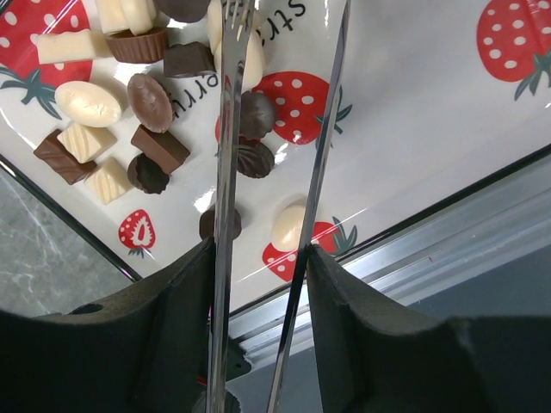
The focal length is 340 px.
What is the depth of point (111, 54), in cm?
20.5
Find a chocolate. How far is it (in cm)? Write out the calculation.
Pixel: (156, 102)
Endpoints: (133, 111), (166, 94)
Size in pixels = √((166 - 133)² + (111 - 94)²) = 37 px
Actual size ≈ 2.4 cm
Depth = focal length · actual size / size in pixels = 340 · 2.4 / 37 = 22.1 cm
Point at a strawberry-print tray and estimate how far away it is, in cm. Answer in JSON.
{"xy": [413, 129], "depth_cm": 22.4}
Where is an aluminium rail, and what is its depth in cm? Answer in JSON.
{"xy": [448, 249], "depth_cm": 27.2}
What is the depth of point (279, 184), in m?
0.250
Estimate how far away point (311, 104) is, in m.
0.221
